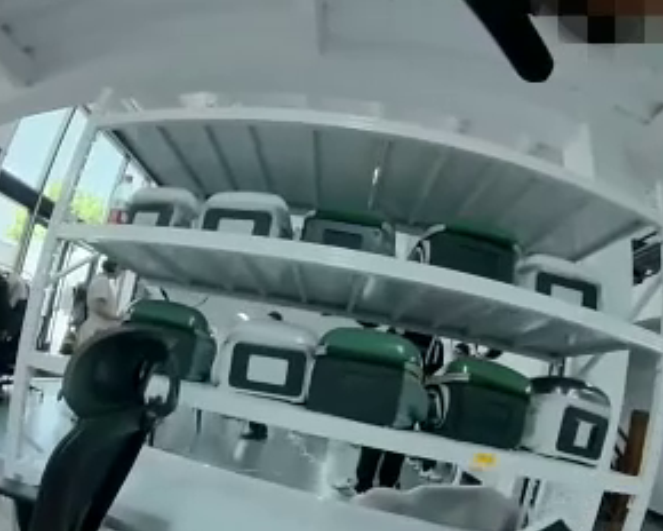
point <469, 385> depth estimate:
920mm
point <469, 172> or point <302, 374> farther away:
point <469, 172>
sensor-to-point <152, 257> distance:
1141mm
lens-to-point <218, 124> distance:
1095mm
